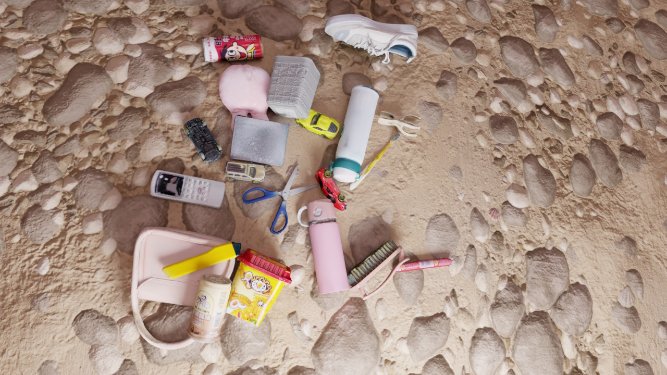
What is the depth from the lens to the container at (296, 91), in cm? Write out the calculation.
Edges: (293, 56), (293, 118)
Real size across the view ≈ 14.0 cm
Size in pixels = 118 − 56 = 62 px
Focal length ≈ 480 px
Distance from the camera = focal length × real size ÷ size in pixels = 480 × 14.0 ÷ 62 = 108.4 cm
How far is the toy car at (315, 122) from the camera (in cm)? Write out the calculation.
Edges: (295, 119), (335, 136)
Real size across the view ≈ 10.0 cm
Size in pixels = √((335 − 295)² + (136 − 119)²) = 43 px
Distance from the camera = focal length × real size ÷ size in pixels = 480 × 10.0 ÷ 43 = 111.6 cm
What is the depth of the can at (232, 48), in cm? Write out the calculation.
Edges: (203, 50), (262, 46)
Real size across the view ≈ 13.5 cm
Size in pixels = √((262 − 203)² + (50 − 46)²) = 59 px
Distance from the camera = focal length × real size ÷ size in pixels = 480 × 13.5 ÷ 59 = 109.8 cm
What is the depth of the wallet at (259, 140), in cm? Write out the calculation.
Edges: (232, 137), (286, 146)
Real size across the view ≈ 12.1 cm
Size in pixels = √((286 − 232)² + (146 − 137)²) = 55 px
Distance from the camera = focal length × real size ÷ size in pixels = 480 × 12.1 ÷ 55 = 105.6 cm
